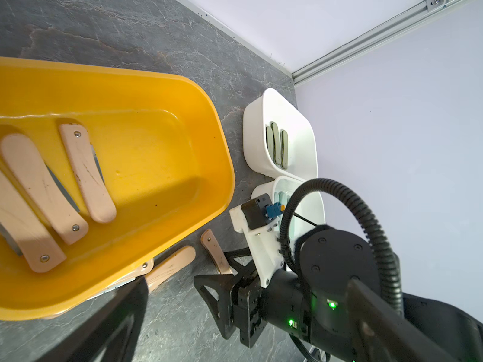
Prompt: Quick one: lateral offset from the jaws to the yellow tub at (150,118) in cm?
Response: left by 12.1

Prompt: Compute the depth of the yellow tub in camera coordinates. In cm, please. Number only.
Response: 27.5

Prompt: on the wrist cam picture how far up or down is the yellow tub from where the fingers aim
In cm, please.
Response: up by 3.1

